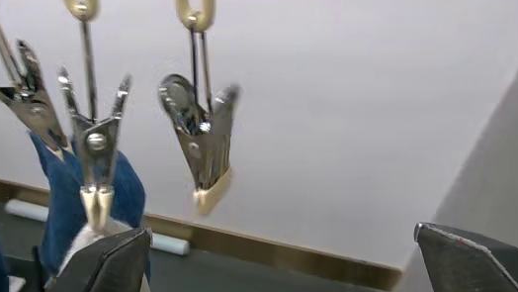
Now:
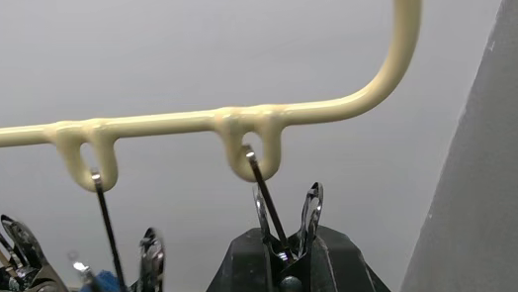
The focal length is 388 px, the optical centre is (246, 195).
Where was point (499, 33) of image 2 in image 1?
out of view
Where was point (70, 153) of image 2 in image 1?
moved
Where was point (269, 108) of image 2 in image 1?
moved
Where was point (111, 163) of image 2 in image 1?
moved
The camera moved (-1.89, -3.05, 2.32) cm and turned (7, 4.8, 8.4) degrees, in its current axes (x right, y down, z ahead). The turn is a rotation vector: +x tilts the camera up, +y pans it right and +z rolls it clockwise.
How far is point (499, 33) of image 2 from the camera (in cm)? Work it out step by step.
In image 1: out of view, so can't triangulate
Depth by eye ≈ 67.2 cm
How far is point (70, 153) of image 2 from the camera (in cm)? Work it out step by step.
In image 1: it moved, so can't triangulate
Depth by eye ≈ 12.7 cm
